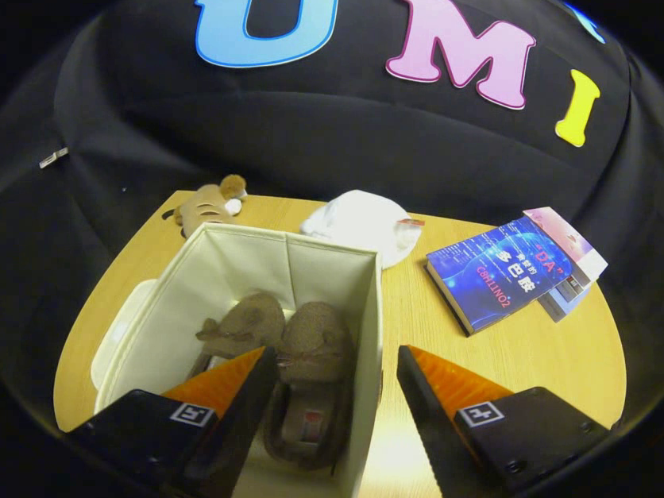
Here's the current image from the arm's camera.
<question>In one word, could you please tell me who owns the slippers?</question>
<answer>Unknown</answer>
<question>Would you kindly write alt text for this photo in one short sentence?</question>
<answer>A gripper reaches over a wooden table holding an open bin of slippers, a plush toy, a white item and a book.</answer>
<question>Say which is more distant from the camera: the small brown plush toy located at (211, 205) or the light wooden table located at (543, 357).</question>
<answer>The small brown plush toy</answer>
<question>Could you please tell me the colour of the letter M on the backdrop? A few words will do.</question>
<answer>Pink with a darker pink edge</answer>
